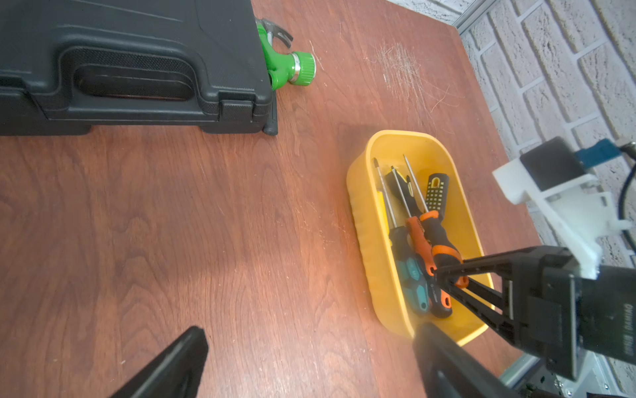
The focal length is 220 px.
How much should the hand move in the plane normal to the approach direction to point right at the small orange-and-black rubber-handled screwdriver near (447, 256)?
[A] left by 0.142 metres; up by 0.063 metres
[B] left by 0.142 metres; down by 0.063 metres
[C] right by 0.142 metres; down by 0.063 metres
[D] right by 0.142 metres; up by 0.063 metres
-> [C] right by 0.142 metres; down by 0.063 metres
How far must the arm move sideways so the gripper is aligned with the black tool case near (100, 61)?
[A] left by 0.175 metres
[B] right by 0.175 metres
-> [A] left by 0.175 metres
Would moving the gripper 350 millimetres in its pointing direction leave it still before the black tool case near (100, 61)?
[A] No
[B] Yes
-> [A] No
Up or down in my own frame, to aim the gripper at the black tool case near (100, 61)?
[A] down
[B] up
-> [B] up
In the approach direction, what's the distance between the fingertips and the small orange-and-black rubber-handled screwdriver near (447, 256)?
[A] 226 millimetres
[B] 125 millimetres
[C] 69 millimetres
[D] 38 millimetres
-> [B] 125 millimetres
